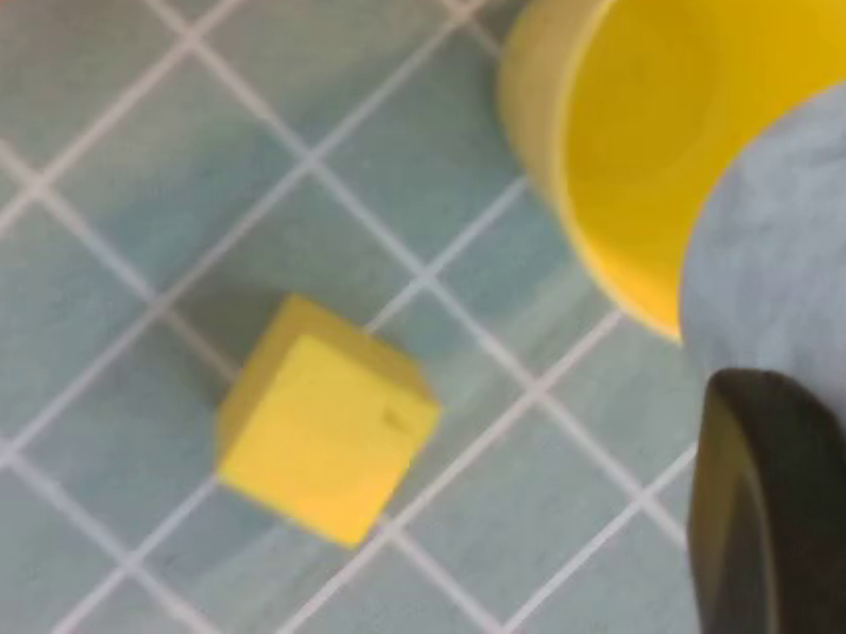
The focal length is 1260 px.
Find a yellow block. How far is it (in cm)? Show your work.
Location: (329, 414)
Edge pixels: (274, 509), (372, 340)
Apparent size = sqrt((372 - 274)**2 + (509 - 340)**2) = 195 px
Actual size ~ 4.2 cm
Depth = focal length * actual size / apparent size = 1260 * 4.2 / 195 = 27.1 cm
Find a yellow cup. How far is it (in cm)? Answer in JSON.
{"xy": [651, 61], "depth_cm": 28.6}
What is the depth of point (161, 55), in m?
0.281
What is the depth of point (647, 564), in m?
0.309
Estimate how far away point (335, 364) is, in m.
0.257
